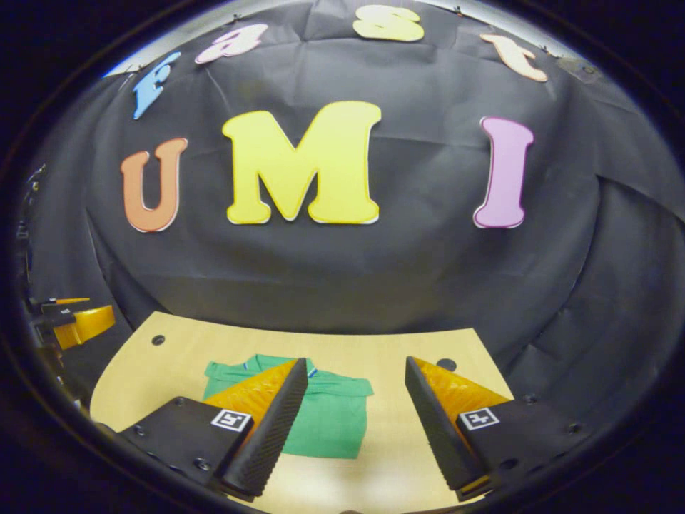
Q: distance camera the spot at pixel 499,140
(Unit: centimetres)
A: 36.8 cm.
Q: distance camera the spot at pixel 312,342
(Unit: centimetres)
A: 59.2 cm.
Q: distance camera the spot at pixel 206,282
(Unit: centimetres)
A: 55.5 cm.
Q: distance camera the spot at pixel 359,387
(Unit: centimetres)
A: 43.7 cm.
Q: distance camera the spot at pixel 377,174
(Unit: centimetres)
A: 44.2 cm.
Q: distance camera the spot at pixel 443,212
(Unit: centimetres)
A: 45.9 cm.
